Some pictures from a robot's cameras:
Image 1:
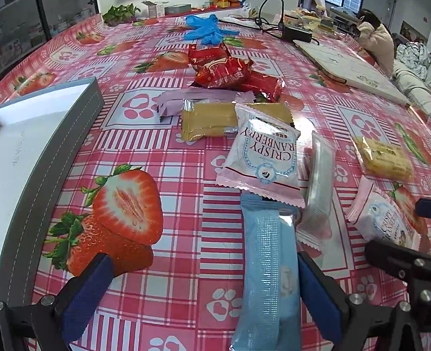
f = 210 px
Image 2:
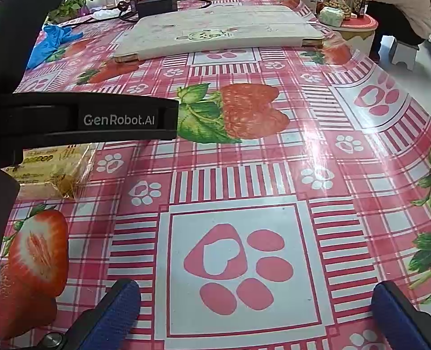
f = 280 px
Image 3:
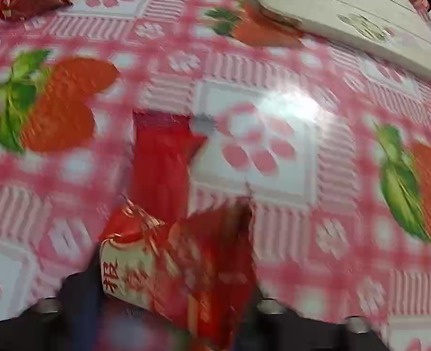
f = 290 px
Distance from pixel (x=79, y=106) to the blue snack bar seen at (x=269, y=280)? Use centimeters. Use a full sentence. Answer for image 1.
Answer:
As the crow flies, the blue snack bar seen at (x=269, y=280) to pixel (x=79, y=106) is 18.3 cm.
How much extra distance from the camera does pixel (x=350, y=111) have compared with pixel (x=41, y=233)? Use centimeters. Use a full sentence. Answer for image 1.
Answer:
The distance from the camera to pixel (x=350, y=111) exceeds that to pixel (x=41, y=233) by 11.7 cm.
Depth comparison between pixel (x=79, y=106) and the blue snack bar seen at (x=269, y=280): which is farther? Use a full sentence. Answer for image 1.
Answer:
Between pixel (x=79, y=106) and the blue snack bar seen at (x=269, y=280), the one lying at greater depth is pixel (x=79, y=106).
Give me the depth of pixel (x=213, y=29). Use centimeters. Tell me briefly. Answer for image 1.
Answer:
Looking through the camera, pixel (x=213, y=29) is about 34.1 cm away.
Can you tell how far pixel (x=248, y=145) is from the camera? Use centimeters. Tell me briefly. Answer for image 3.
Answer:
The photo places pixel (x=248, y=145) at a depth of 15.3 cm.
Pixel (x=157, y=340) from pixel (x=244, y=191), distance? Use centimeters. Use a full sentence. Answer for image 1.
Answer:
The vector from pixel (x=157, y=340) to pixel (x=244, y=191) has a length of 9.6 cm.
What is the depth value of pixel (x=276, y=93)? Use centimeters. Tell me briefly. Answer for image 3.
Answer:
The depth at pixel (x=276, y=93) is 17.4 cm.
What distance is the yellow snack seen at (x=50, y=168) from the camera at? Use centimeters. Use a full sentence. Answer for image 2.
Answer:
The yellow snack seen at (x=50, y=168) sits 15.3 cm from the camera.
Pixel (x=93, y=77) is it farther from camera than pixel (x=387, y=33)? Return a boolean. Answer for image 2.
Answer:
false
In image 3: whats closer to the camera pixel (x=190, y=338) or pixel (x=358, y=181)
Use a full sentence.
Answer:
Comparing pixel (x=190, y=338) and pixel (x=358, y=181), the smaller distance from the camera belongs to pixel (x=190, y=338).
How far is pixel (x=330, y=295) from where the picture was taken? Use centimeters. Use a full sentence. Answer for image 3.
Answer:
Seen from the camera, pixel (x=330, y=295) lies at a depth of 12.8 cm.
